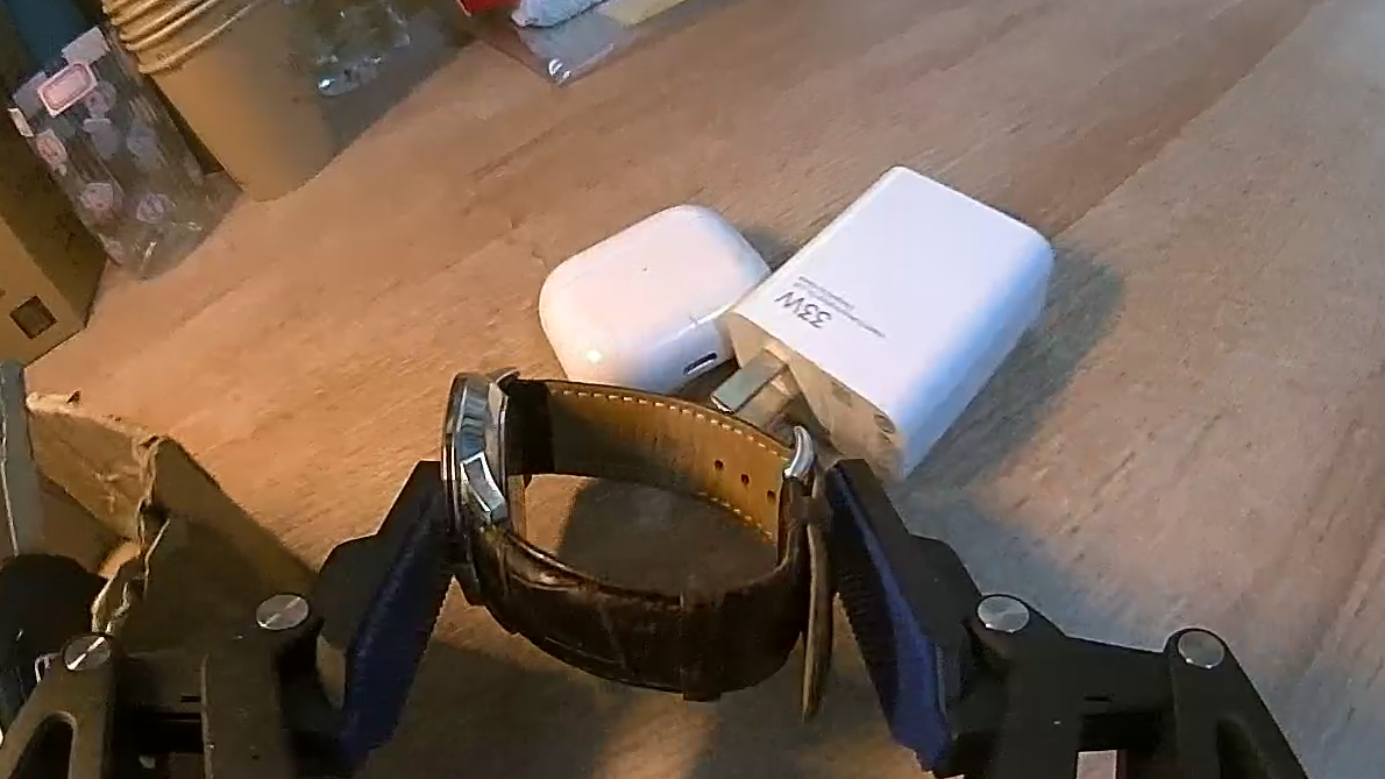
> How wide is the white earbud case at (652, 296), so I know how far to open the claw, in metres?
The white earbud case at (652, 296): about 0.05 m.
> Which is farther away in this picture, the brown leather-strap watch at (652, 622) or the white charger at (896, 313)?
I think the white charger.
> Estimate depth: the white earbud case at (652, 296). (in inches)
Maybe 6 in.
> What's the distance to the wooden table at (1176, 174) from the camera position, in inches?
Roughly 7 in from the viewpoint.
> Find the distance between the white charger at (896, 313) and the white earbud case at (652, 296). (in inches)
Looks like 2 in.
